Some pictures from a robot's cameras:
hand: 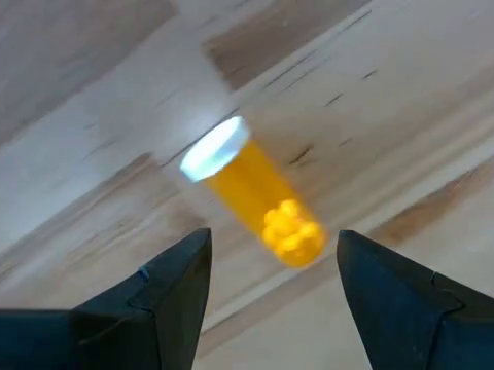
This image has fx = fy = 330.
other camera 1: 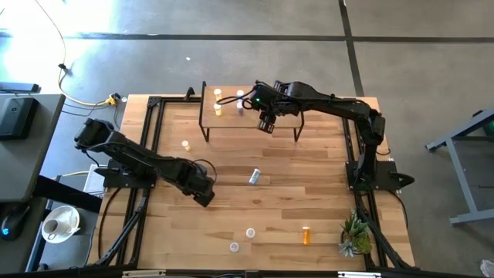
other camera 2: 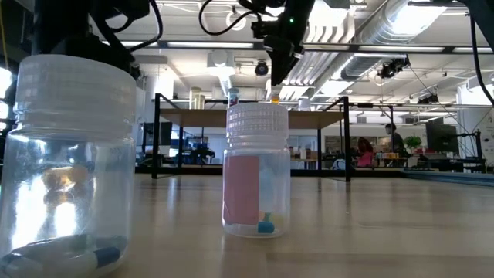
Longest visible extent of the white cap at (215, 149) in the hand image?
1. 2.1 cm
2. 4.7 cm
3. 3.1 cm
3. 3.1 cm
